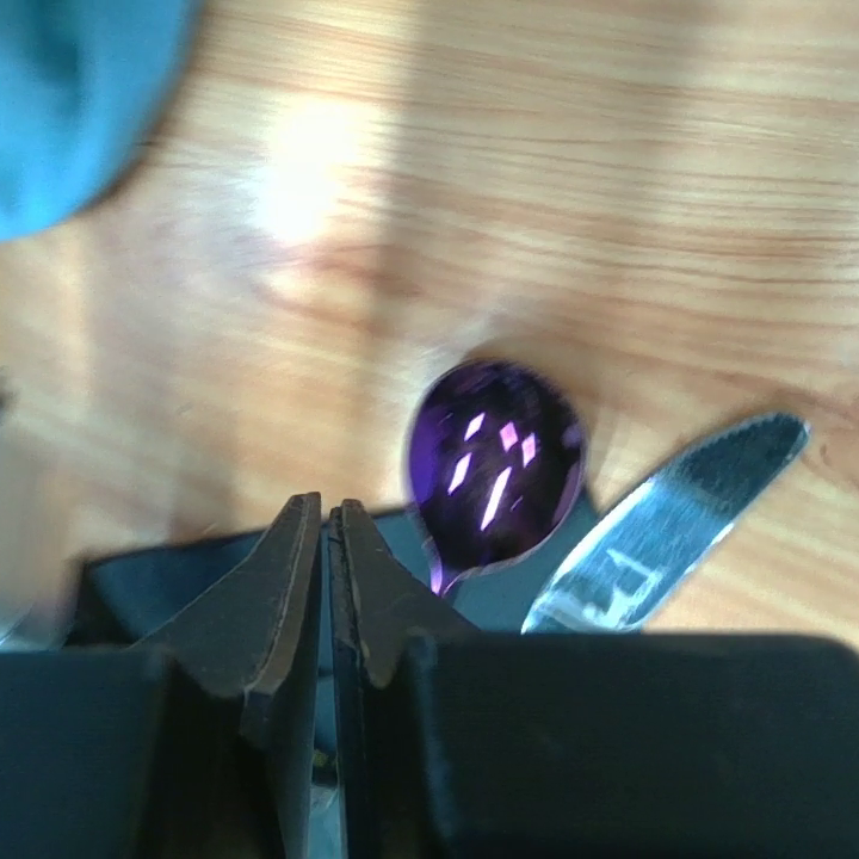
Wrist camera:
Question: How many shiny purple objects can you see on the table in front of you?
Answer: Just one

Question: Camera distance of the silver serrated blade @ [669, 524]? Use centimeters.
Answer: Roughly 16 cm.

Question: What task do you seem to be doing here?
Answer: Probably picking up cutlery

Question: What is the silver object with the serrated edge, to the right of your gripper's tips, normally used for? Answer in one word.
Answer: Cutting

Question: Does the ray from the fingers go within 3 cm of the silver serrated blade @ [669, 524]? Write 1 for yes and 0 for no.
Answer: 0

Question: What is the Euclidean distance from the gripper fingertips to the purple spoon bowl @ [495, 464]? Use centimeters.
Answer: About 4 cm.

